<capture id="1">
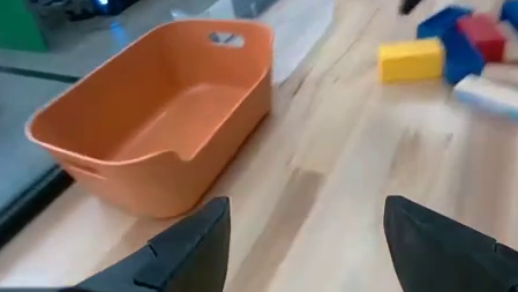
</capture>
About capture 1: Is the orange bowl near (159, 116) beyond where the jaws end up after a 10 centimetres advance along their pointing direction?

Yes

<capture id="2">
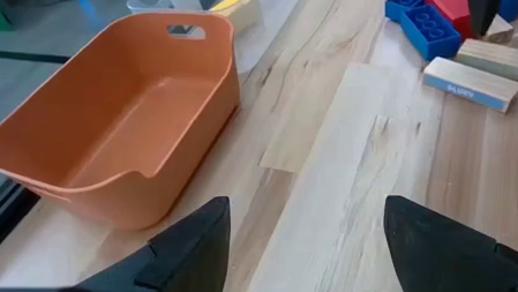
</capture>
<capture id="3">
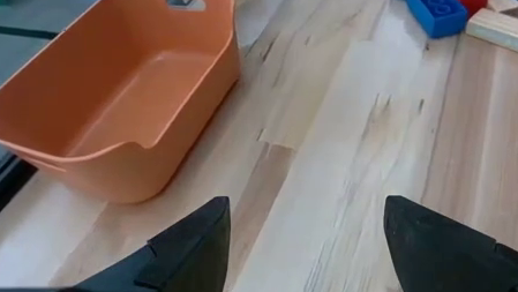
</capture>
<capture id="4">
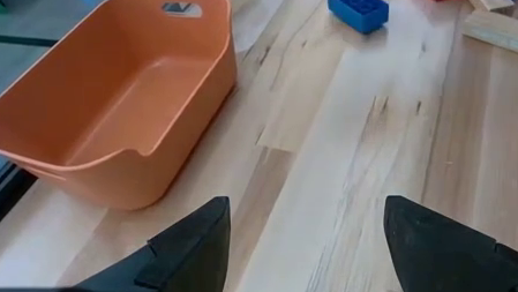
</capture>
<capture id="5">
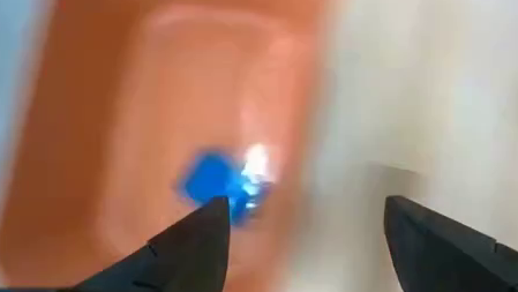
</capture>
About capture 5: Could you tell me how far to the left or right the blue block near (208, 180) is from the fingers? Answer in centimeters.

5.1 centimetres left

